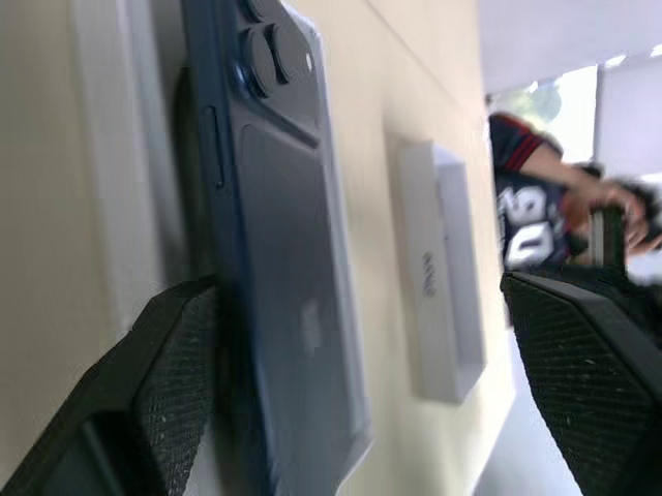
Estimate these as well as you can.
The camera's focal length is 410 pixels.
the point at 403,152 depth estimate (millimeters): 305
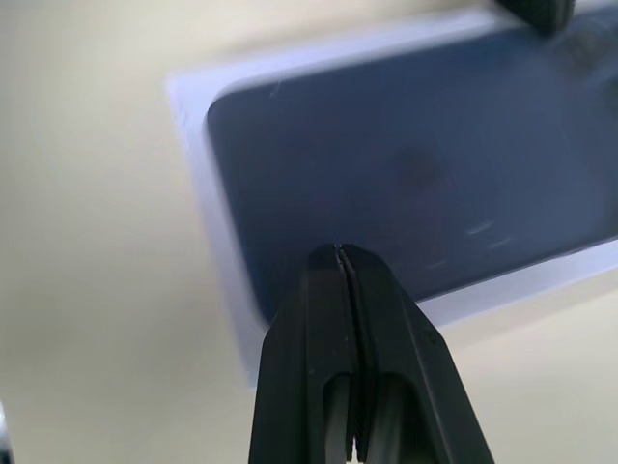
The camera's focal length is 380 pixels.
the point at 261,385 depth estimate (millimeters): 59
